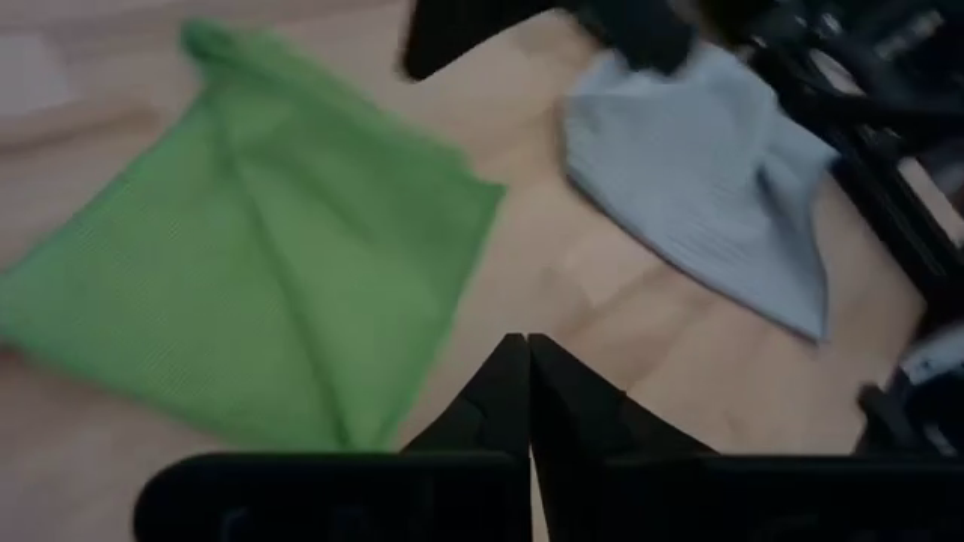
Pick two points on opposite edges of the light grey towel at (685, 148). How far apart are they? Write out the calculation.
Actual span ≈ 22.4 cm
Edge pixels: (586, 76), (814, 241)
Span in the image = sqrt((814 - 586)^2 + (241 - 76)^2) = 281 px
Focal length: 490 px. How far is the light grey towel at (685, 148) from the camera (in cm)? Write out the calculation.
Distance from the camera = focal length * actual span / span in the image = 490 * 22.4 / 281 = 39.1 cm
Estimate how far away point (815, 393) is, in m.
0.368
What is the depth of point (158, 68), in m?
0.245
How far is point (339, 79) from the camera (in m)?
0.288
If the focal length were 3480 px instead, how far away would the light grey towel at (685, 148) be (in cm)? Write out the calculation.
Distance from the camera = focal length * actual span / span in the image = 3480 * 22.4 / 281 = 277.4 cm
